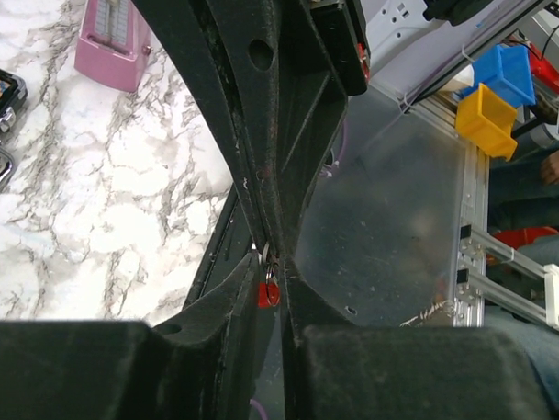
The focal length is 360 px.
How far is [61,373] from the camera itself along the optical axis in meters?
0.031

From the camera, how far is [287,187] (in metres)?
0.147

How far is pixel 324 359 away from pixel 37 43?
2.260ft

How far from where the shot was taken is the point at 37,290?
44.9 cm

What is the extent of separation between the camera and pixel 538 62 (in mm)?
1154

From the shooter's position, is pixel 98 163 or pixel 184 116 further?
pixel 184 116

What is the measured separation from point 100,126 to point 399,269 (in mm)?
591

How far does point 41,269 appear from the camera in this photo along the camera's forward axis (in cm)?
45.8

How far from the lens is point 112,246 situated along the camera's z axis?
0.503 m

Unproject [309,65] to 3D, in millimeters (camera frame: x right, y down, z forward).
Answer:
(12, -58, 145)

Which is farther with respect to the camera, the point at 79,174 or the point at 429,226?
the point at 429,226

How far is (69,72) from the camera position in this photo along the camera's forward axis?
1.822 feet

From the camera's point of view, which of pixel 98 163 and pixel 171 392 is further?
pixel 98 163

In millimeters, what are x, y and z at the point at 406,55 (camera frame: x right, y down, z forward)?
(278, -338, 786)

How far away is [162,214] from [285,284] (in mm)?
475

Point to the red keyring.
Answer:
(268, 292)

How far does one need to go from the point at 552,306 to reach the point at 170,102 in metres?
0.928

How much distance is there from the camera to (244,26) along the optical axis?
11.0cm
